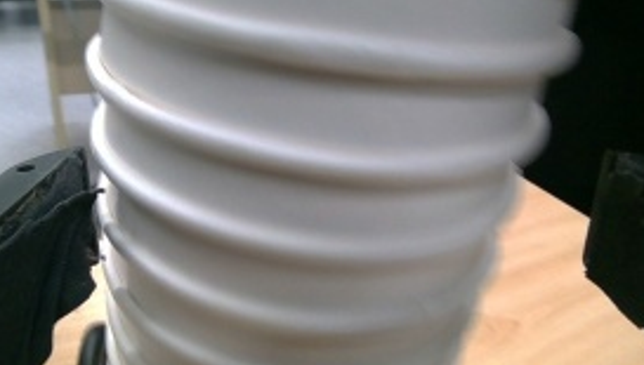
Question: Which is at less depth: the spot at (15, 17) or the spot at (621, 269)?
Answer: spot at (621, 269)

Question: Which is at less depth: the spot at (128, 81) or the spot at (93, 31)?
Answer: spot at (128, 81)

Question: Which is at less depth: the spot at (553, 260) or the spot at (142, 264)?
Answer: spot at (142, 264)

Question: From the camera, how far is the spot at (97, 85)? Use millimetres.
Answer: 81

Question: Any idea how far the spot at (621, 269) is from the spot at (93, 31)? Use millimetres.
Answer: 1452

